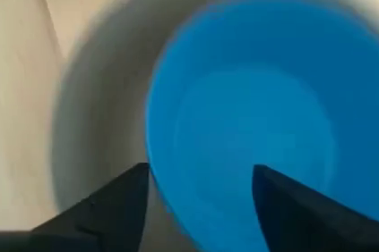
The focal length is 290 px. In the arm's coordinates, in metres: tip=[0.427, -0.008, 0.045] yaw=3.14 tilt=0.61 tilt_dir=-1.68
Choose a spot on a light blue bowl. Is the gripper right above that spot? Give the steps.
Light blue bowl: pixel (299, 115)
Going straight down, the gripper lands at: (201, 176)
Error right in the picture ≈ 0.048 m
Error up in the picture ≈ 0.029 m
Picture right, in the arm's axes = (cos(yaw), sin(yaw)) = (cos(3.14), sin(3.14)) = (-1.000, 0.002)
Picture up, in the arm's axes = (-sin(yaw), cos(yaw)) = (-0.002, -1.000)
Move = error right × picture right + error up × picture up = 0.048 × (-1.000, 0.002) + 0.029 × (-0.002, -1.000) = (-0.048, -0.029) m
Goal = tip + move = (0.427, -0.008) + (-0.048, -0.029) = (0.379, -0.037) m
Length of the move = √((-0.048)² + (-0.029)²) = 0.056 m
Lined up (within 0.02 m)? 0.056 ≥ 0.02, so no
